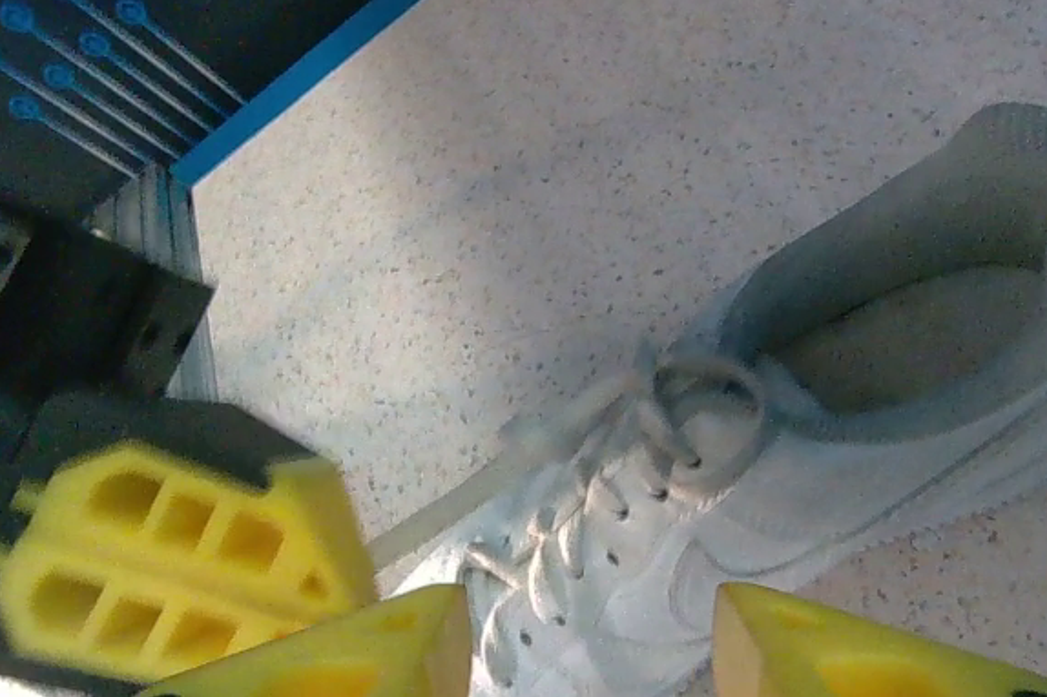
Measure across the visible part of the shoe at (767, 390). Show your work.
Real size ≈ 7.4 cm
Endpoints: (709, 305), (873, 544)
Size in the image = √((873 - 709)² + (544 - 305)²) = 290 px
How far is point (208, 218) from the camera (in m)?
0.502
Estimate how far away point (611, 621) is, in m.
0.190
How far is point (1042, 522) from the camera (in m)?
0.219
